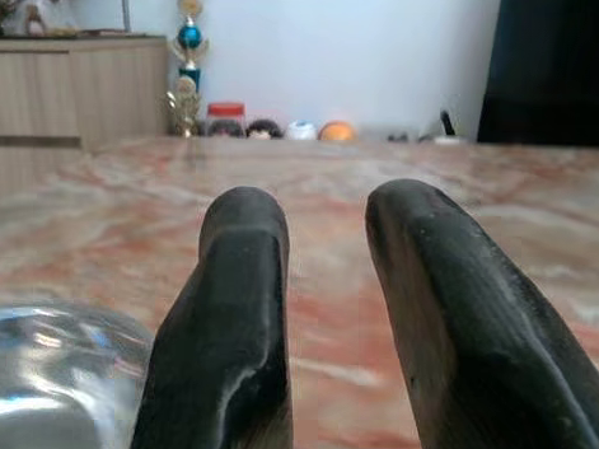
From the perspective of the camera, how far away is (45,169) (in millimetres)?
937

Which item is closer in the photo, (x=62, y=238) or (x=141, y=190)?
(x=62, y=238)

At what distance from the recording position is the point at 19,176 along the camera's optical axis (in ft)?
3.101

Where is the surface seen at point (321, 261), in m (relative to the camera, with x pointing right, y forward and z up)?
(0.018, 0.426, -0.031)

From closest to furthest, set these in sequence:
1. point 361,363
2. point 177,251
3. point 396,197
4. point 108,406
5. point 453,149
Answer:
point 396,197, point 108,406, point 361,363, point 177,251, point 453,149

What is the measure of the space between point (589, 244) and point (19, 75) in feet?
2.938

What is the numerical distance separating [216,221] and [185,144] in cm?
77.6

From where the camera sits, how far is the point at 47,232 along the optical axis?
478 mm

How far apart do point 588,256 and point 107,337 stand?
0.407m

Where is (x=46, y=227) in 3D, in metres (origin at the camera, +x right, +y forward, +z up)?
(-0.250, 0.492, -0.003)

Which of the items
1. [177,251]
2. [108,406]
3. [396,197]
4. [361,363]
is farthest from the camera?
[177,251]

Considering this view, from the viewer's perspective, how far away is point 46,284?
1.240ft

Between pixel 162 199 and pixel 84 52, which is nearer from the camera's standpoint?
pixel 162 199

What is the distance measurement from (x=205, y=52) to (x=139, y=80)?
0.931 ft

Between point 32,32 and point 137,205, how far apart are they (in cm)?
77.3

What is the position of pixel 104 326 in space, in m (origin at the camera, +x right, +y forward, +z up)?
(-0.092, 0.236, -0.048)

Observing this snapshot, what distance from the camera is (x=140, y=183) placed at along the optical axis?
2.095ft

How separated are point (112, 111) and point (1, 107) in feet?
0.676

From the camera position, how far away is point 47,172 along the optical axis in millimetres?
938

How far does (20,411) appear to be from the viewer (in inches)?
9.00

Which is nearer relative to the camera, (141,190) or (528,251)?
(528,251)

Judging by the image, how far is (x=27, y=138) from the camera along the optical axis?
0.916 metres

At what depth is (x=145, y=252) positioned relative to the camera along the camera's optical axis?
43.7cm
